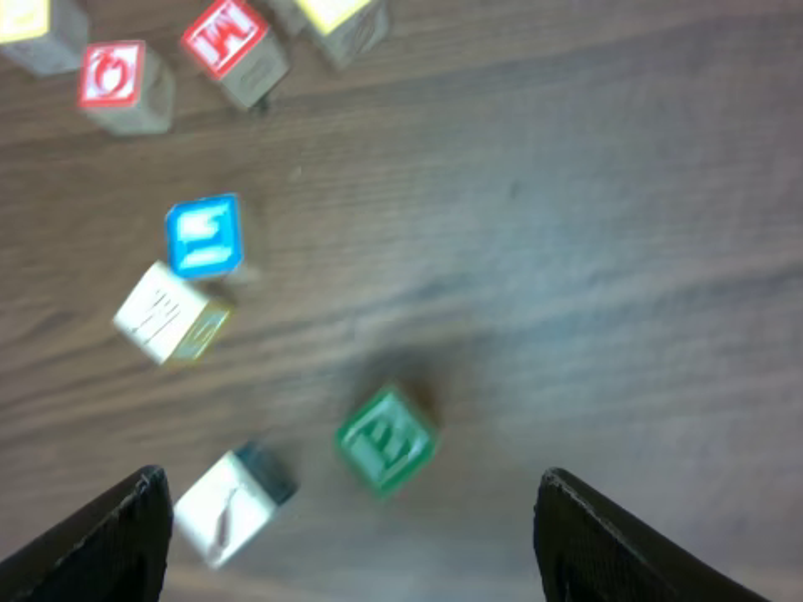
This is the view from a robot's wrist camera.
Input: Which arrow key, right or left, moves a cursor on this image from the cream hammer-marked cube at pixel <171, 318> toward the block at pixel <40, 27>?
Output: left
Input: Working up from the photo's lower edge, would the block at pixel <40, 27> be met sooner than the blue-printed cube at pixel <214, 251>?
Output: no
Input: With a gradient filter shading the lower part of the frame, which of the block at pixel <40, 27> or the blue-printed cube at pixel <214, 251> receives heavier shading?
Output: the blue-printed cube
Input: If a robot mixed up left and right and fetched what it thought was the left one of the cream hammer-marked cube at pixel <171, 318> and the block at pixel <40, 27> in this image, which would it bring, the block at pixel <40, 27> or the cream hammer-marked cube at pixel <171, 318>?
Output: the cream hammer-marked cube
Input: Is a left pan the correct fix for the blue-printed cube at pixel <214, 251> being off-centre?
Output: yes
